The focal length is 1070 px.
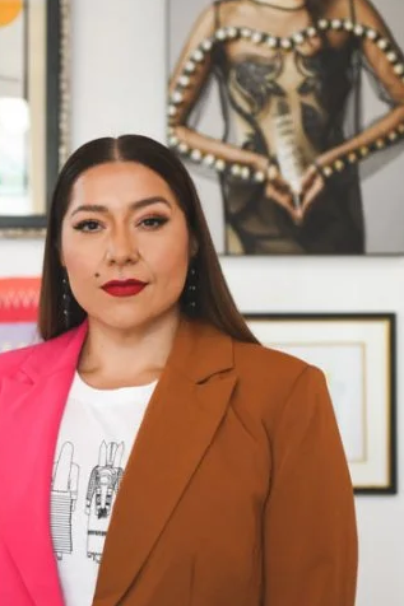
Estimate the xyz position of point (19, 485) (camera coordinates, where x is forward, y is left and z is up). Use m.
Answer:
(1.24, 0.21, -0.21)

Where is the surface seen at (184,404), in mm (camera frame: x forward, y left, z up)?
(1250, 21, -117)

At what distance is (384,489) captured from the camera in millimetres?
1939

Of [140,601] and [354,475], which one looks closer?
[140,601]

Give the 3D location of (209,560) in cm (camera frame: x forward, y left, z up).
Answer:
(120, -1, -29)

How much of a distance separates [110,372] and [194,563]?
267 millimetres

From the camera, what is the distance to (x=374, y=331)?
6.34 ft

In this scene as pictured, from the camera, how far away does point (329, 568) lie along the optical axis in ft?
3.95

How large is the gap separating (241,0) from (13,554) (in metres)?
1.11

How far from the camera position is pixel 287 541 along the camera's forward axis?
4.01 feet

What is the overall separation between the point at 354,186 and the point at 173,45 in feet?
1.33

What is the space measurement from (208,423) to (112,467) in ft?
0.41

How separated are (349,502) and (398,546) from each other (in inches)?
29.2

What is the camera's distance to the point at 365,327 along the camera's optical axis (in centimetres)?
193

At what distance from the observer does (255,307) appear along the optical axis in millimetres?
1928

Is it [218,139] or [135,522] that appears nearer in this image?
[135,522]

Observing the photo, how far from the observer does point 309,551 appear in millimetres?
1213

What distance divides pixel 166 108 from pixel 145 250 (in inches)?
27.2

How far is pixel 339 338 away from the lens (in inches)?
75.9

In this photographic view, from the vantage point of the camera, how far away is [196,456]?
48.1 inches
